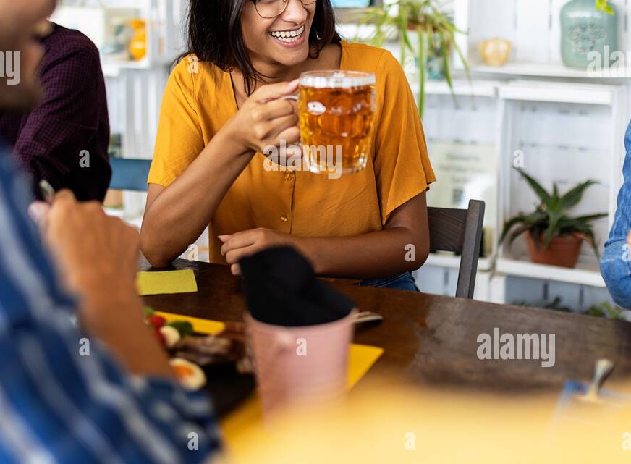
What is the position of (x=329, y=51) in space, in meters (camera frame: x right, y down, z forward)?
(0.04, -0.47, 2.34)

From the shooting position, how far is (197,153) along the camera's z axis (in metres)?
2.19

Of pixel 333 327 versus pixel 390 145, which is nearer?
pixel 333 327

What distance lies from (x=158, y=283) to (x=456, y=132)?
2.50 metres

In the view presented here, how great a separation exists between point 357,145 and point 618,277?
58cm

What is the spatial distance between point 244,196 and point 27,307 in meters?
1.52

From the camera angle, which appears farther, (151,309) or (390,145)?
(390,145)

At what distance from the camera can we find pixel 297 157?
2012mm

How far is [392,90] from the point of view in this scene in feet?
7.45

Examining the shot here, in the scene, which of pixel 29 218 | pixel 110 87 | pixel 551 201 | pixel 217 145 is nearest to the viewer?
pixel 29 218

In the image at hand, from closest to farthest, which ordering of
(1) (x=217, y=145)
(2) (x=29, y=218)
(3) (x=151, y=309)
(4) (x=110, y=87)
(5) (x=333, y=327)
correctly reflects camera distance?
1. (2) (x=29, y=218)
2. (5) (x=333, y=327)
3. (3) (x=151, y=309)
4. (1) (x=217, y=145)
5. (4) (x=110, y=87)

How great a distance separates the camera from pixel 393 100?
2.26m

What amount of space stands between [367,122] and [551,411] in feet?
2.52

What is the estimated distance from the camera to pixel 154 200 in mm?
2029

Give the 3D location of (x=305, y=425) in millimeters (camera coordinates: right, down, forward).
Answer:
(-12, 242, 1142)

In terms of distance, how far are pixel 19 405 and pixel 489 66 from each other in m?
3.15

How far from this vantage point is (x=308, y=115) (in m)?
1.76

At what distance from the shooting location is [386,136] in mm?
2249

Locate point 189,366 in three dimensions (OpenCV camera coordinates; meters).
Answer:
(-0.17, 0.19, 1.26)

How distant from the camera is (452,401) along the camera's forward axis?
1.24 m

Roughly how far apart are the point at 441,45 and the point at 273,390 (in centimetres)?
271

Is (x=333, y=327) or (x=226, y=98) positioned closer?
(x=333, y=327)

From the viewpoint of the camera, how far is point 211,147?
192cm
